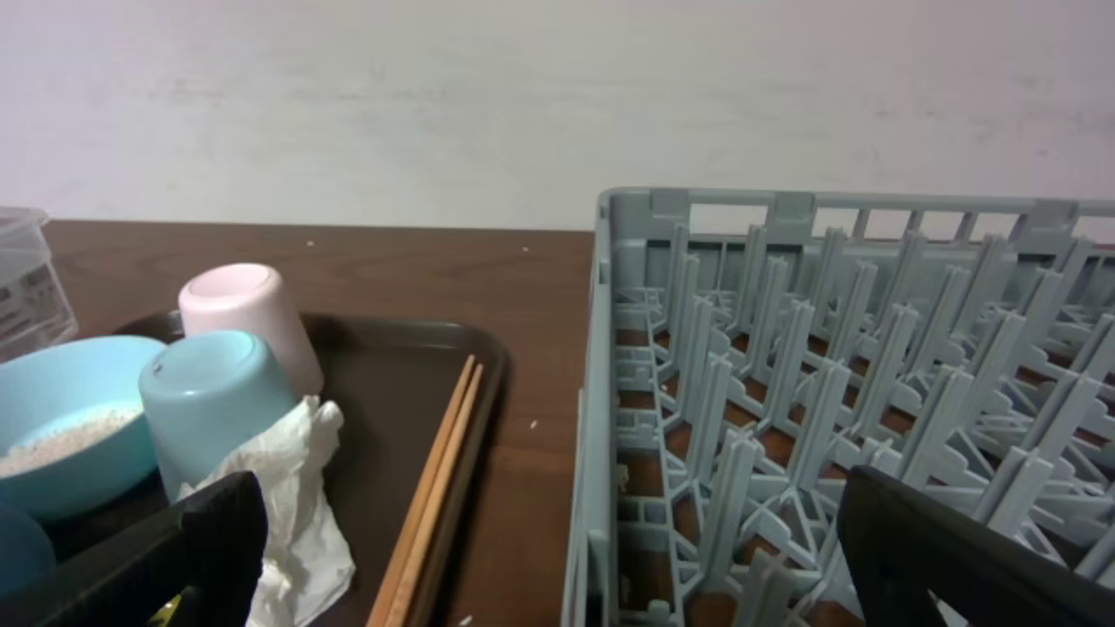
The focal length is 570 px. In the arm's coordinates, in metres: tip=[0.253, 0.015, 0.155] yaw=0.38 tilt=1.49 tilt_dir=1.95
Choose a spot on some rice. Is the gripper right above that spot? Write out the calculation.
Rice: pixel (40, 446)
Spot straight below the gripper: below the image
Offset right in the image: about -0.302 m
Offset up in the image: about 0.177 m
Image right, in the arm's axes = (cos(yaw), sin(yaw)) = (cos(0.38), sin(0.38)) = (0.929, 0.371)
Image up, in the arm's axes = (-sin(yaw), cos(yaw)) = (-0.371, 0.929)
Move = offset right * image right + offset up * image up = -0.302 * (0.929, 0.371) + 0.177 * (-0.371, 0.929) = (-0.346, 0.052) m
New position = tip + move = (0.253, 0.015) + (-0.346, 0.052) = (-0.093, 0.067) m
Distance to move = sqrt((-0.346)^2 + 0.052^2) = 0.350 m
Lined up (within 0.02 m)? 0.350 >= 0.02, so no
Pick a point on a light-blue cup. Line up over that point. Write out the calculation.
Light-blue cup: pixel (215, 385)
Spot straight below the gripper: below the image
Offset right in the image: about -0.152 m
Offset up in the image: about 0.134 m
Image right, in the arm's axes = (cos(yaw), sin(yaw)) = (cos(0.38), sin(0.38)) = (0.929, 0.371)
Image up, in the arm's axes = (-sin(yaw), cos(yaw)) = (-0.371, 0.929)
Move = offset right * image right + offset up * image up = -0.152 * (0.929, 0.371) + 0.134 * (-0.371, 0.929) = (-0.191, 0.068) m
New position = tip + move = (0.253, 0.015) + (-0.191, 0.068) = (0.062, 0.083) m
Distance to move = sqrt((-0.191)^2 + 0.068^2) = 0.203 m
Lined up to begin with (within 0.02 m)? 0.203 >= 0.02, so no
